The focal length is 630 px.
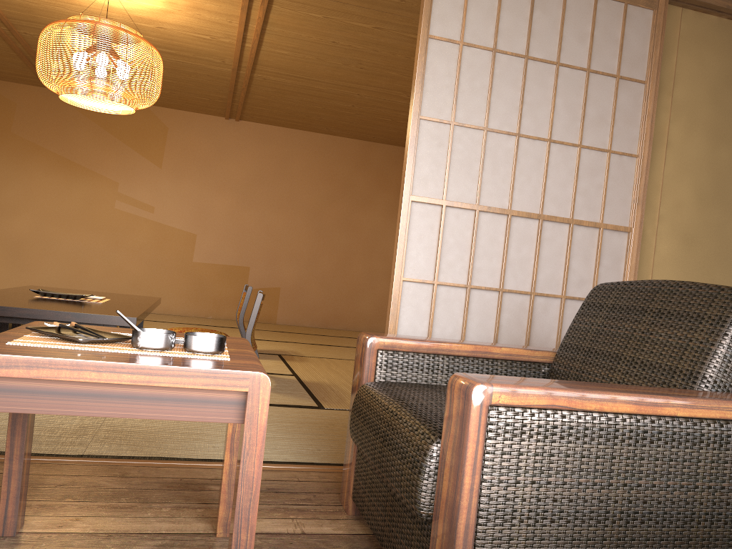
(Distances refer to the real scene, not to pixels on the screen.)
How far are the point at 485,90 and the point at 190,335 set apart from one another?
8.10ft

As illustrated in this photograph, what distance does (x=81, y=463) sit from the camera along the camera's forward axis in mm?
2038

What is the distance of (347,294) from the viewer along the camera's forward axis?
27.3ft

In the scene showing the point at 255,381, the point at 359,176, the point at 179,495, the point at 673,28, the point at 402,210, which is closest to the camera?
the point at 255,381

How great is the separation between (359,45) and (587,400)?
14.2 feet

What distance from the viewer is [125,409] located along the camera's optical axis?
1111 millimetres

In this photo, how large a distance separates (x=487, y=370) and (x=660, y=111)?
144 cm

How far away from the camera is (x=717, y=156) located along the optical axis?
8.76ft

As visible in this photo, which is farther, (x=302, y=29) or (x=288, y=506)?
(x=302, y=29)

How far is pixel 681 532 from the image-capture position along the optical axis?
123cm

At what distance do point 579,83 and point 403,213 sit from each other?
7.03ft

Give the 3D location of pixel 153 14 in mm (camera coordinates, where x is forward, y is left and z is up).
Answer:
(4774, 1602, 2053)

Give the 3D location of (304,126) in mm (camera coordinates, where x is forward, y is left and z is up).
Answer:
(7896, 761, 1997)

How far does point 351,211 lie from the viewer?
830 cm

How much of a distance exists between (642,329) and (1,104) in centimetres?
774

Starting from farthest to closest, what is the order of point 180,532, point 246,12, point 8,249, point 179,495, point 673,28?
point 8,249 → point 246,12 → point 673,28 → point 179,495 → point 180,532

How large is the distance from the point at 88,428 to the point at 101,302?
72.5 inches

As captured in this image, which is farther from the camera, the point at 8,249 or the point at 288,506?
the point at 8,249

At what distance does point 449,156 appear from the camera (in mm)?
2327

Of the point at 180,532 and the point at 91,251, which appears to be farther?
the point at 91,251

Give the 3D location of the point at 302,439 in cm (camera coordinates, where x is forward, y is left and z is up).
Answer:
(263, 26, -63)

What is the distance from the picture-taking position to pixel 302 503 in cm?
190

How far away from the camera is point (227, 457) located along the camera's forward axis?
160 centimetres
